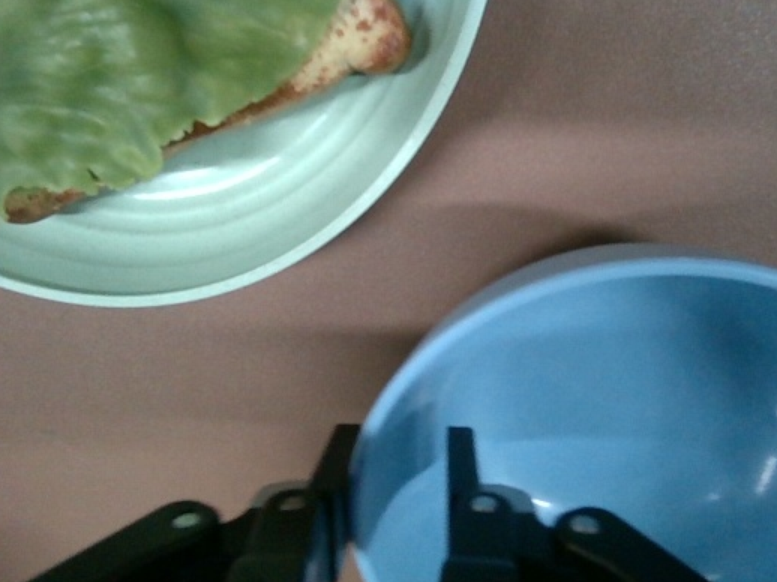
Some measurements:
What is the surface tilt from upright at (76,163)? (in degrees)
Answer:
79°
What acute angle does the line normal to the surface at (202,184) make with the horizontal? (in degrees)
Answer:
77°
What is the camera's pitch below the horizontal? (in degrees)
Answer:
64°
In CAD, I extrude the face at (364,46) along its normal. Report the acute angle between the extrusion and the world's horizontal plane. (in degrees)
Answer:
78°
